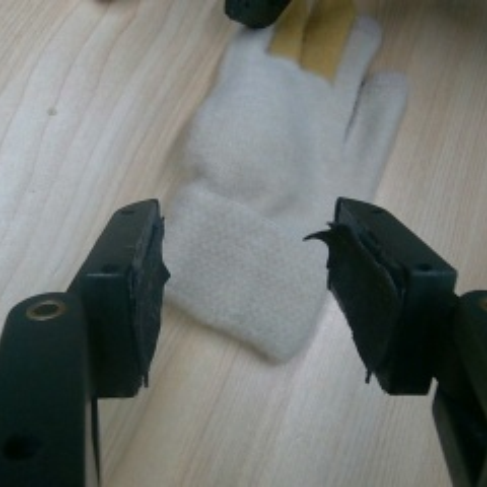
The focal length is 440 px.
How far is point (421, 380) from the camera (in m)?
0.083
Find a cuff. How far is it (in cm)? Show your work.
Location: (246, 295)
Edge pixels: (213, 327), (266, 220)
Size in the image = √((266 − 213)² + (327 − 220)²) = 119 px
Real size ≈ 5.1 cm
Distance from the camera = focal length × real size / size in the image = 440 × 5.1 / 119 = 18.9 cm
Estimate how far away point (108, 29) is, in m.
0.226
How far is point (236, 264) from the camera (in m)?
0.188
